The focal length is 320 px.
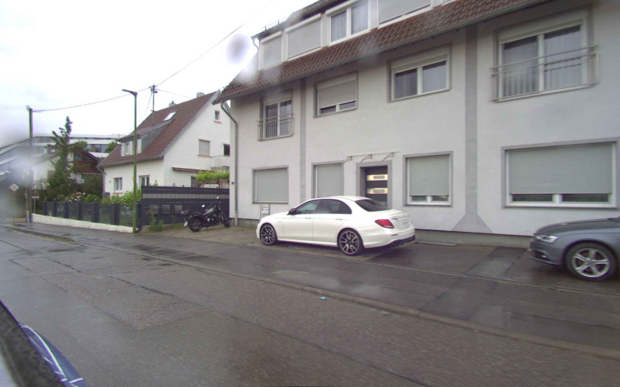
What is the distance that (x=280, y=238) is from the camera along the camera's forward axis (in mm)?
10093

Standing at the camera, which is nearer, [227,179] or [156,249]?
[156,249]

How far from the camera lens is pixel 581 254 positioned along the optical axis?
542 cm

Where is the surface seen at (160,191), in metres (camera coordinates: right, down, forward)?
(-6.78, -0.04, 15.10)

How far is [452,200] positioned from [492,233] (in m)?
1.35

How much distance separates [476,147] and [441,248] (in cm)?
300

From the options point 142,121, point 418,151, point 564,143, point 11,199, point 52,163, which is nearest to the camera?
point 564,143

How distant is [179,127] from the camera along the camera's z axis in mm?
22759

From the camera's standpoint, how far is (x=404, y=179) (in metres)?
10.3

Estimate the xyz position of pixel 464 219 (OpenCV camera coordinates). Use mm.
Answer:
(4514, 755, 9146)

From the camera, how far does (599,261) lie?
5.25m

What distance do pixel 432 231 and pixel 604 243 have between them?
4.64 m

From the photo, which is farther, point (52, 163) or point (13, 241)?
point (52, 163)

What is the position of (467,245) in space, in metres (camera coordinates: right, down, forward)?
(4.48, 1.42, 8.88)

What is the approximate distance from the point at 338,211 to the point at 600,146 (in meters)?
6.20

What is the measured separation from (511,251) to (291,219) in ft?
19.4

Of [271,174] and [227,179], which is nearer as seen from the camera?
[271,174]

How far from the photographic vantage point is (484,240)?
8896 millimetres

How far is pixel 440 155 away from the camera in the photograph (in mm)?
9731

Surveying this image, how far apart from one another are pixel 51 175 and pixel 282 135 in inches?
1669

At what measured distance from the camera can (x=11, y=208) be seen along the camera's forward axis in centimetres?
3477

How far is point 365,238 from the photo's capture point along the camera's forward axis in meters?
7.69

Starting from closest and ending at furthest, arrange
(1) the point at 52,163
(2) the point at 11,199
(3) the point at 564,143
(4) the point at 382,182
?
(3) the point at 564,143 → (4) the point at 382,182 → (2) the point at 11,199 → (1) the point at 52,163
